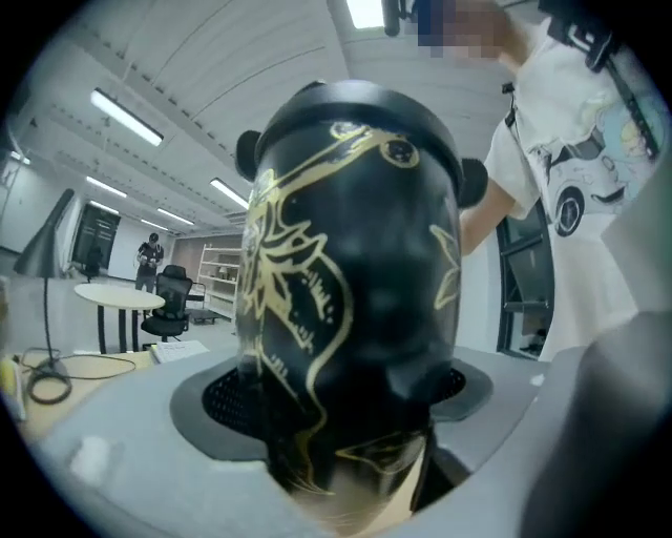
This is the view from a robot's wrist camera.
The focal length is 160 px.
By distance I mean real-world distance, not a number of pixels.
distance from the spot at 207,148 to the spot at 222,141 is roughly 0.7 feet
The spot at 207,148 sits 4.5 feet from the camera.
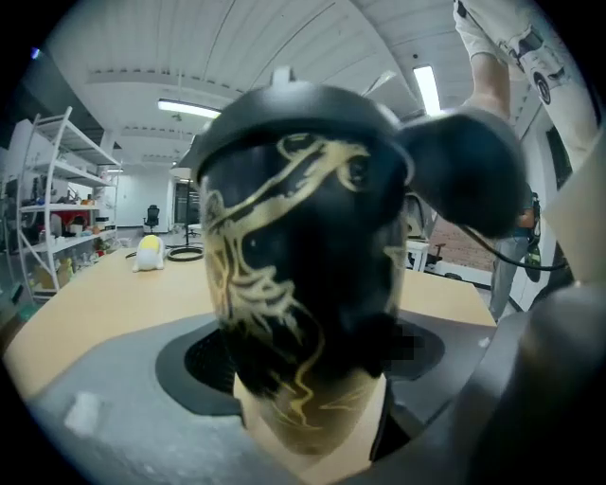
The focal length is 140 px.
The spot at 185,174 sits 1.2 feet from the camera.
